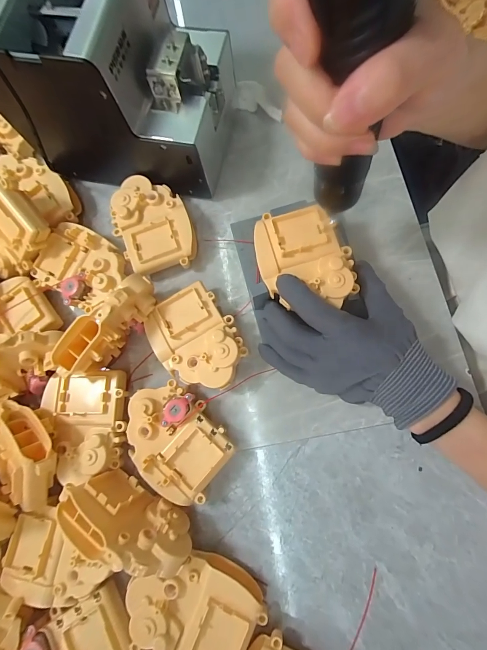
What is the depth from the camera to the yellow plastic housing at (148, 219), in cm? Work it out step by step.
Edge pixels: (143, 176), (143, 275)
True size across the line of sight ≈ 10.1 cm
Apparent size = 275 − 176 = 99 px
Focal length ≈ 320 px
Distance from the camera = focal length × true size ÷ apparent size = 320 × 10.1 ÷ 99 = 32.6 cm
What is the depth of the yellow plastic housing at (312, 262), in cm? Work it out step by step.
Edge pixels: (256, 256), (352, 256)
True size across the line of sight ≈ 8.0 cm
Apparent size = 352 − 256 = 96 px
Distance from the camera = focal length × true size ÷ apparent size = 320 × 8.0 ÷ 96 = 26.7 cm
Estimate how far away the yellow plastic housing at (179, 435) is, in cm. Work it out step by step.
Edge pixels: (129, 398), (222, 467)
True size across the line of sight ≈ 10.0 cm
Apparent size = √((222 − 129)² + (467 − 398)²) = 116 px
Distance from the camera = focal length × true size ÷ apparent size = 320 × 10.0 ÷ 116 = 27.6 cm
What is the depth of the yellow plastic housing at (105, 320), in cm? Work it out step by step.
Edge pixels: (56, 372), (153, 287)
True size across the line of sight ≈ 11.1 cm
Apparent size = √((153 − 56)² + (372 − 287)²) = 129 px
Distance from the camera = focal length × true size ÷ apparent size = 320 × 11.1 ÷ 129 = 27.5 cm
